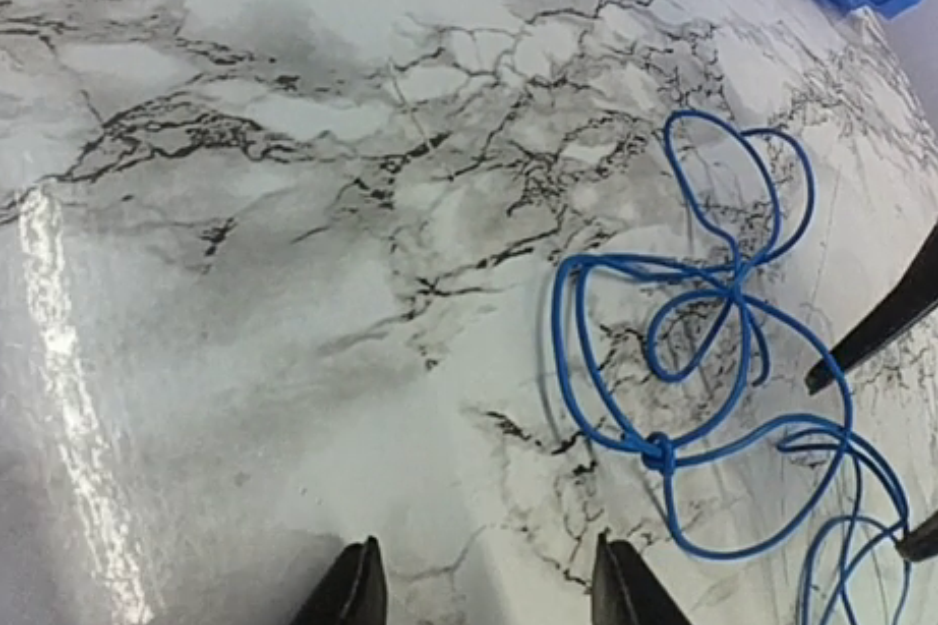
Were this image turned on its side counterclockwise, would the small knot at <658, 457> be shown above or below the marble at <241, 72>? above
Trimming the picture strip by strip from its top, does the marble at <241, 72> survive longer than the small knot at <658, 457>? no
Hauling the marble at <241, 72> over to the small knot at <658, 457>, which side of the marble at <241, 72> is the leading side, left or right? right
